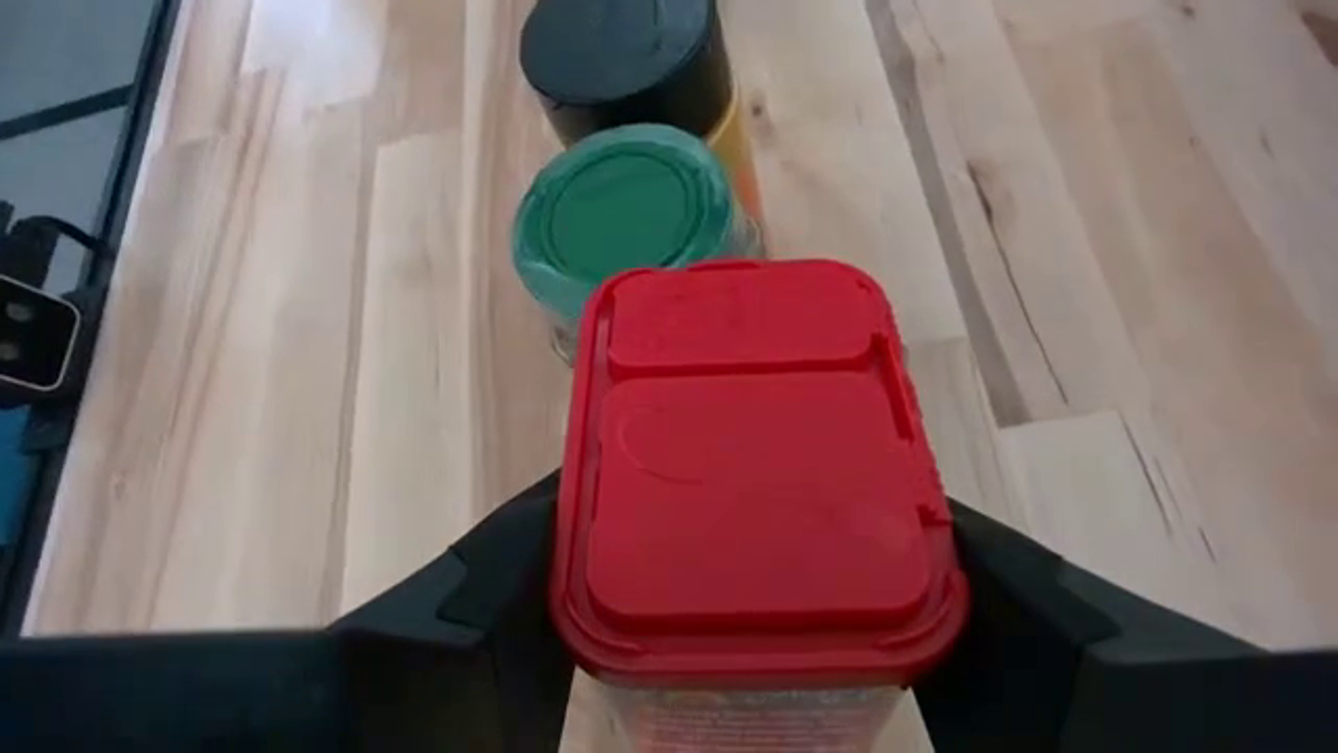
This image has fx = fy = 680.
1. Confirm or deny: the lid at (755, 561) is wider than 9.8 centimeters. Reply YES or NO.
NO
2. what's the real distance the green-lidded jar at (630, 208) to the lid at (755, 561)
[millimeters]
84 millimeters
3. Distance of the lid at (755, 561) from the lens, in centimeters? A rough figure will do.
7 centimeters
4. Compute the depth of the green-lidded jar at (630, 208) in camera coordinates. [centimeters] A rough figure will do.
14 centimeters
